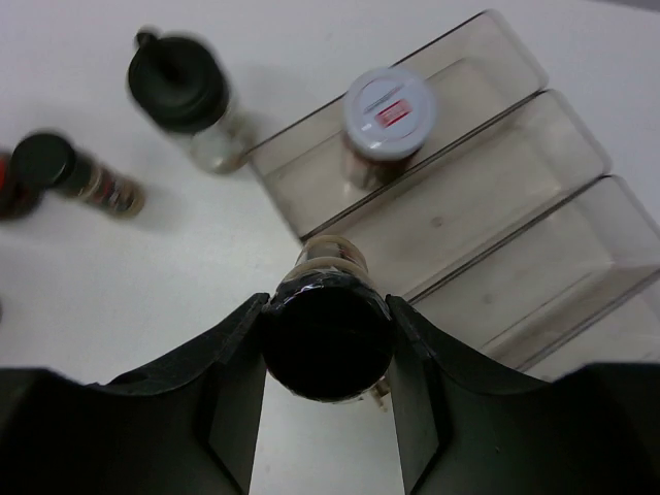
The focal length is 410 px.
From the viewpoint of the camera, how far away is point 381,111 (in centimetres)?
26.6

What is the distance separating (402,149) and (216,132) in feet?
0.43

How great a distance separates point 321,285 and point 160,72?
204 millimetres

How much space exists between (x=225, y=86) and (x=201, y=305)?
7.07 inches

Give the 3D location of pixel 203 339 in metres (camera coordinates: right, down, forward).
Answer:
(-0.030, 0.023, 0.099)

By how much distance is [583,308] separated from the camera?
0.33 metres

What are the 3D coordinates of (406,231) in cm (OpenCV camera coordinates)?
(7.0, -1.2, 35.3)

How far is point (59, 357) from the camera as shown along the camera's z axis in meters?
0.34

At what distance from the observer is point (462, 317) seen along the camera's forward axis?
34.2cm

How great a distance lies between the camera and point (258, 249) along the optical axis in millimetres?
353

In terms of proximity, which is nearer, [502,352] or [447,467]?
[447,467]

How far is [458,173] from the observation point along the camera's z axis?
1.181 feet

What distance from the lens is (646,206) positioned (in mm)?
355

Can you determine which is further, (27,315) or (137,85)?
(27,315)

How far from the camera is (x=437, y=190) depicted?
14.08 inches

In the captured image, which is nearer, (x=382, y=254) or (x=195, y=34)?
(x=382, y=254)

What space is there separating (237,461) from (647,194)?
0.41m

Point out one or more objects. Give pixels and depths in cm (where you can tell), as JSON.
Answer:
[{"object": "smoky clear plastic compartment tray", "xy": [537, 155]}, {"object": "black-capped clear shaker", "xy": [186, 99]}, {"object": "black cap", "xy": [62, 169], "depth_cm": 25.7}]
